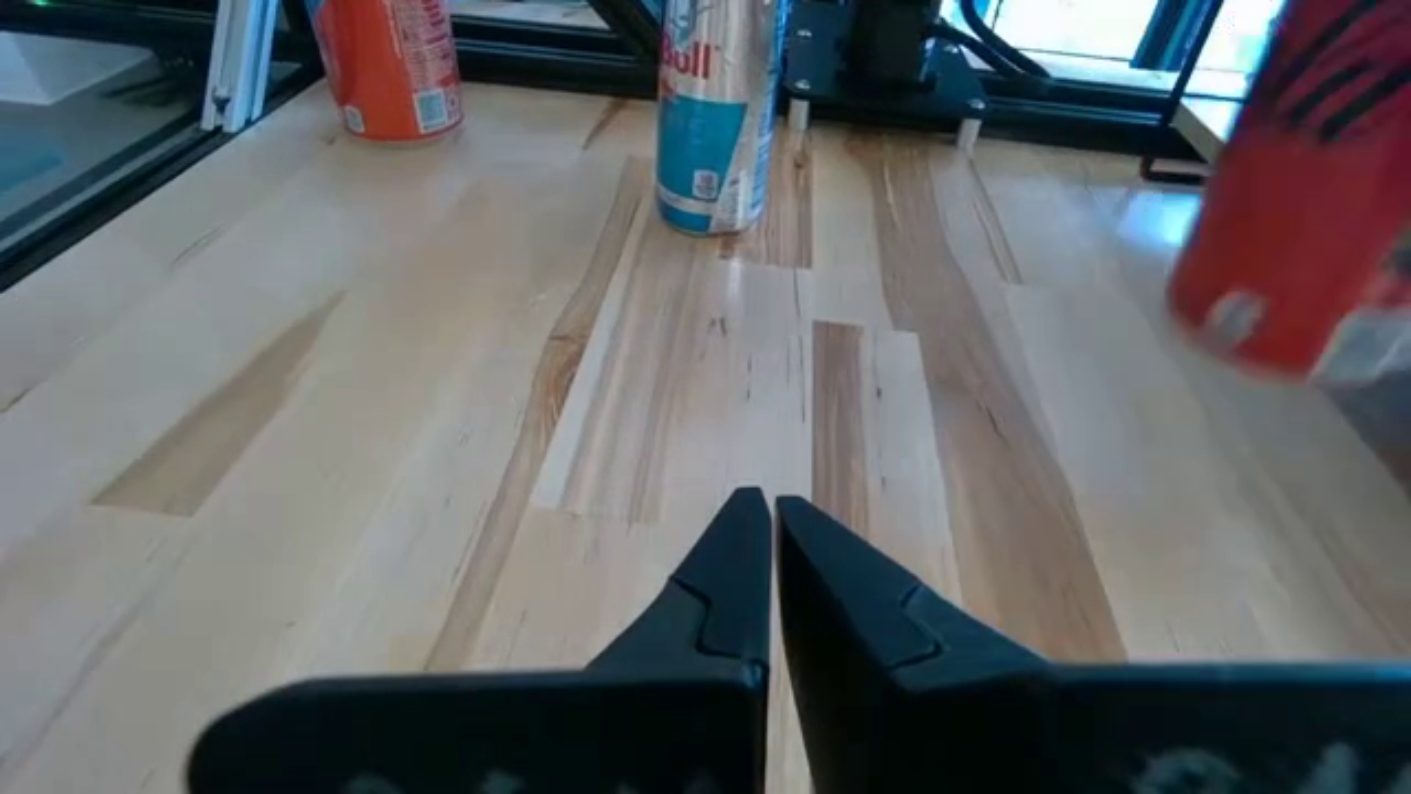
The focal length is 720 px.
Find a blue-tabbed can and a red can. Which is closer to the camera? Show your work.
Blue-tabbed can: at (722, 34), depth ≈ 28.0 cm
Red can: at (384, 36), depth ≈ 34.6 cm
Comparison: 28.0 < 34.6
Answer: blue-tabbed can
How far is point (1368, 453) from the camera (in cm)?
26.5
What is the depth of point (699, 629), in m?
0.064
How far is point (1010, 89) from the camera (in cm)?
46.2
